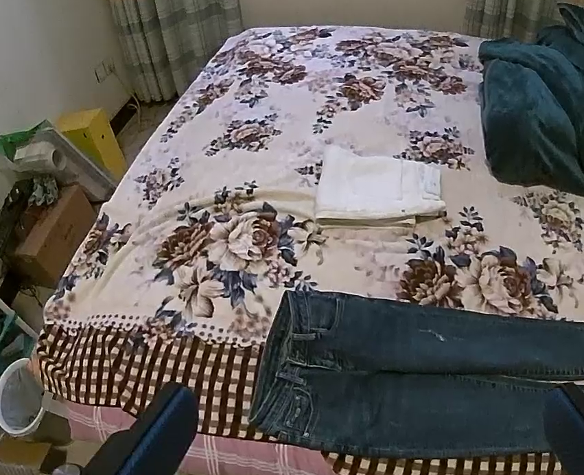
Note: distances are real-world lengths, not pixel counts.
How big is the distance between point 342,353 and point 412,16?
1634 millimetres

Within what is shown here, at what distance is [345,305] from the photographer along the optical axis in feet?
2.513

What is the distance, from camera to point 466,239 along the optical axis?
85.6cm

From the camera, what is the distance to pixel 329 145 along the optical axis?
42.24 inches

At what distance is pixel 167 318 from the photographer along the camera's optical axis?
0.836 m

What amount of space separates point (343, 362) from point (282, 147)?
637 mm

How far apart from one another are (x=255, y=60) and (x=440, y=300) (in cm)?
116.9

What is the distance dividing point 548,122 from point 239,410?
0.945m

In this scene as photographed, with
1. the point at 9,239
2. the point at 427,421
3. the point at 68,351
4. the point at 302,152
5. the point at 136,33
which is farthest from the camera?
the point at 136,33

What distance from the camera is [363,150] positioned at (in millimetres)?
1075

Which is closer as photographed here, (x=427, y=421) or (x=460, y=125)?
(x=427, y=421)

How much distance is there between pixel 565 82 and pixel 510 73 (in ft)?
0.554

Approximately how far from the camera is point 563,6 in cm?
104.1

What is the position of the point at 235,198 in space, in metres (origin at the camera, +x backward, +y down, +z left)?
(-1.012, -0.093, 0.139)

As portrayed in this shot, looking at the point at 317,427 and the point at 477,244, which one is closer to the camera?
the point at 317,427

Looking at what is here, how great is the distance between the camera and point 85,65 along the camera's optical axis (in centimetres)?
184.5

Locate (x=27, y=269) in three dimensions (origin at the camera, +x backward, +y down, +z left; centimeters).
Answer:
(-144.5, 10.8, 107.0)

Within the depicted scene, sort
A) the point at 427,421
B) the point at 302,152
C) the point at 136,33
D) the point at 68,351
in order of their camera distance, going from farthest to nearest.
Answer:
the point at 136,33, the point at 302,152, the point at 68,351, the point at 427,421

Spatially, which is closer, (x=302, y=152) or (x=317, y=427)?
(x=317, y=427)

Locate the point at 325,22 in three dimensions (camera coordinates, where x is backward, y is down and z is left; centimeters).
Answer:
(-182.8, -102.9, -12.4)

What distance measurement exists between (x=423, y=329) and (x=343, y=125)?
2.173ft

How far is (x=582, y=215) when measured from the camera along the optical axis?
2.805ft

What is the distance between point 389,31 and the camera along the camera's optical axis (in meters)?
1.544
